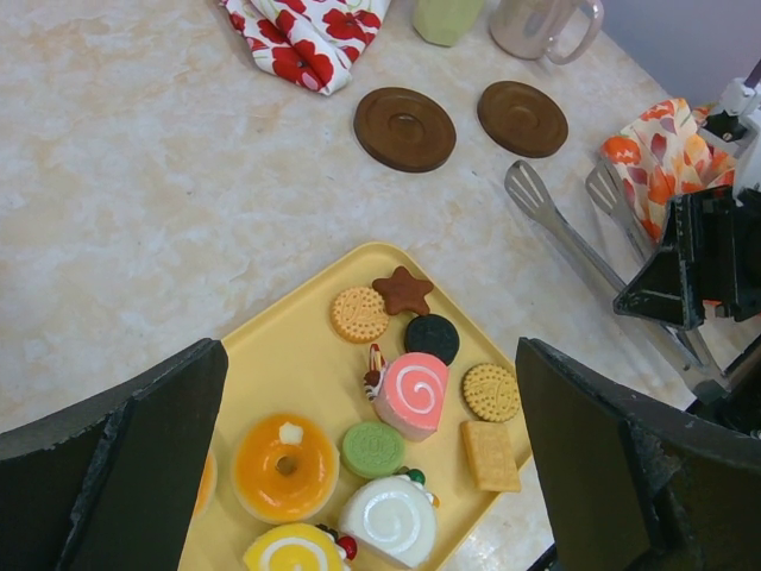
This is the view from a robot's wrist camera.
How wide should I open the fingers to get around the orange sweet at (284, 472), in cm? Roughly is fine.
7

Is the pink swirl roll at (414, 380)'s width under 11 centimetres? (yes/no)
Yes

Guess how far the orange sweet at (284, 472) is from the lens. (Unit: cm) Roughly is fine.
33

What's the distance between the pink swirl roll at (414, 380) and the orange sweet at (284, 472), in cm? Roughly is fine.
11

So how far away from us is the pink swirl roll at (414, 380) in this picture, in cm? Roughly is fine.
38

